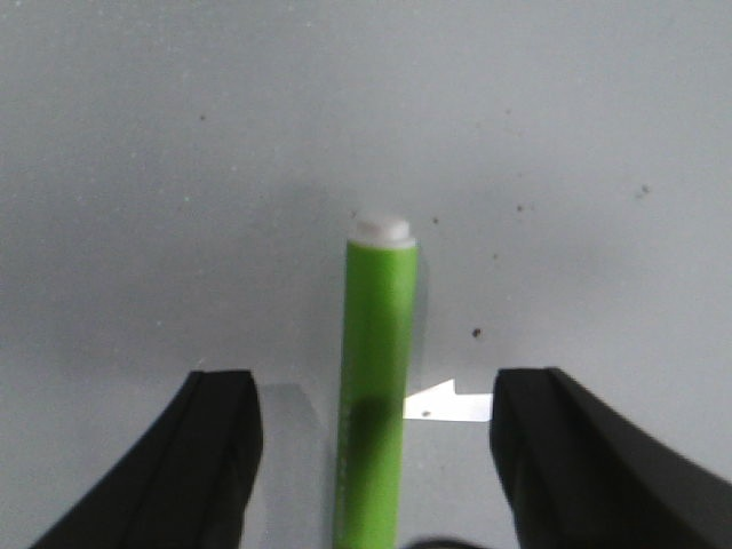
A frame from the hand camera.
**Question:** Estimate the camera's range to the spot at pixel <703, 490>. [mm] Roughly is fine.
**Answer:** 72

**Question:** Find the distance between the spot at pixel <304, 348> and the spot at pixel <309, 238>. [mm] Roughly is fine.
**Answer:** 27

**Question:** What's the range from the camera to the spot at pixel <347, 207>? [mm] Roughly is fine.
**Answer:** 132

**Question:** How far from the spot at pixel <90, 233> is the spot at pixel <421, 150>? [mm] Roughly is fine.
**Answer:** 79

